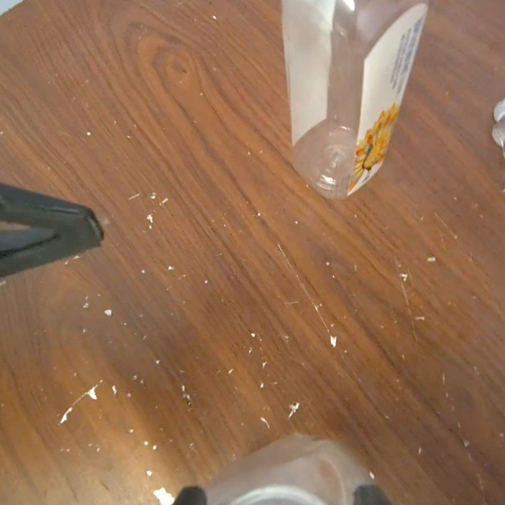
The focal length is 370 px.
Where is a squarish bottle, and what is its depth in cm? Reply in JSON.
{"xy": [356, 4], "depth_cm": 16.7}
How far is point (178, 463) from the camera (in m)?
0.24
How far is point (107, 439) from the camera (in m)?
0.25
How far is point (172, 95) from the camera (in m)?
0.33
